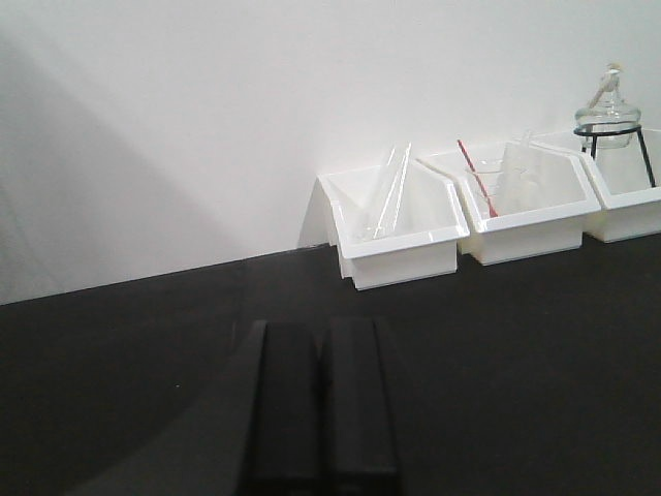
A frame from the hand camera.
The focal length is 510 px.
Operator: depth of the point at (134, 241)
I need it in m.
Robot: 0.810 m
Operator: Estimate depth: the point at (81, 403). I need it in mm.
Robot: 500 mm
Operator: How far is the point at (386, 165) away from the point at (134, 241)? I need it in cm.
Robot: 41.7 cm
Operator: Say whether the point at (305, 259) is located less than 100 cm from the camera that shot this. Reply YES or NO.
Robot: YES
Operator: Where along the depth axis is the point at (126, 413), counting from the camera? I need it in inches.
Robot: 18.5 in
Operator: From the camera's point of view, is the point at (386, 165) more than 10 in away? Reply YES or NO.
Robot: YES
